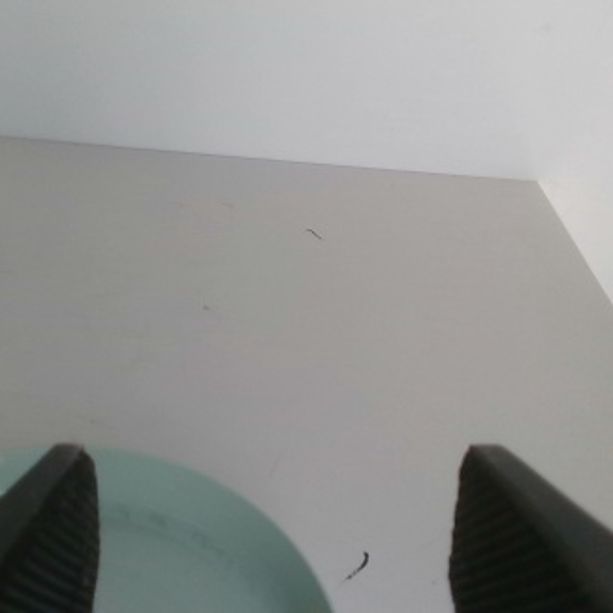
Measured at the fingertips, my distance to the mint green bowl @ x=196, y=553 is 8.1 inches.
